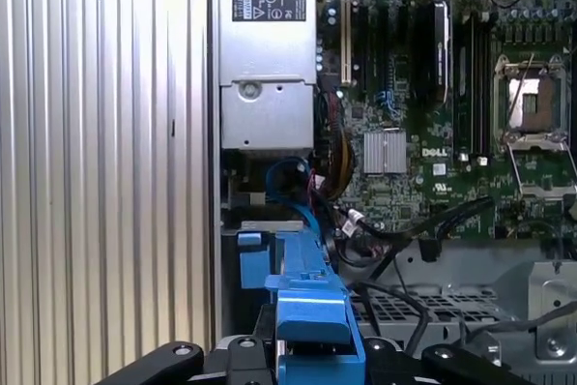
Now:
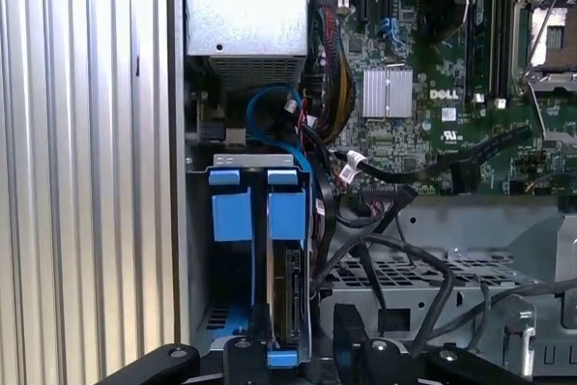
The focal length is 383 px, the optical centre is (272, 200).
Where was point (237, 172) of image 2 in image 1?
[259, 235]
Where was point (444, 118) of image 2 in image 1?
[435, 172]
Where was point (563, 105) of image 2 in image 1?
[540, 161]
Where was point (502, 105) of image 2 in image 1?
[484, 163]
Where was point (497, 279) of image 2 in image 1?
[480, 314]
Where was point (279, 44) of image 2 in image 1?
[292, 139]
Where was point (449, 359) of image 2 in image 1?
on the gripper
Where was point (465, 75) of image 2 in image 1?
[452, 136]
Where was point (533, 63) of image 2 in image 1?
[512, 125]
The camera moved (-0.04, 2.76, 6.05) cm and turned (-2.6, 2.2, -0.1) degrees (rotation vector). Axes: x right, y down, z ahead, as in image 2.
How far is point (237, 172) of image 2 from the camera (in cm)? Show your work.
In image 1: (259, 235)
Lens distortion: small
With the camera's turn undone = (259, 235) rotated by (2.6, -2.2, 0.1) degrees = (244, 218)
Disparity in y = 218 - 172 = 46 px
Pixels from centre = 218 - 200 = 18 px
Depth = (focal length * move down - pixels from centre * move ahead) / disparity = (383 * 2.76 - 18 * 6.05) / 46 = (1057.08 - 108.9) / 46 = 948.18 / 46 = 20.6 cm
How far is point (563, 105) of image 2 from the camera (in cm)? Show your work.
In image 1: (540, 161)
Lens distortion: small
With the camera's turn undone = (540, 161) rotated by (2.6, -2.2, 0.1) degrees = (520, 145)
Disparity in x = 520 - 563 = -43 px
Pixels from centre = 520 - 272 = 248 px
Depth = (focal length * move right - pixels from centre * move ahead) / disparity = (383 * (-0.04) - 248 * 6.05) / (-43) = (-15.32 - 1500.4) / (-43) = -1515.72 / (-43) = 35.2 cm
